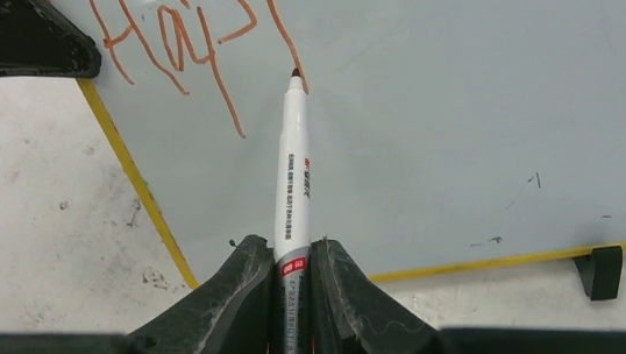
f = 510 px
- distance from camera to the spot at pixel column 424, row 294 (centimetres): 29
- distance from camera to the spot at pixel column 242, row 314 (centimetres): 8
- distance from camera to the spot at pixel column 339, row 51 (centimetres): 20
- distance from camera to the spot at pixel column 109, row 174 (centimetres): 37
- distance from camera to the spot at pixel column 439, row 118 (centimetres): 22
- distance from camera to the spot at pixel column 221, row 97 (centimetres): 21
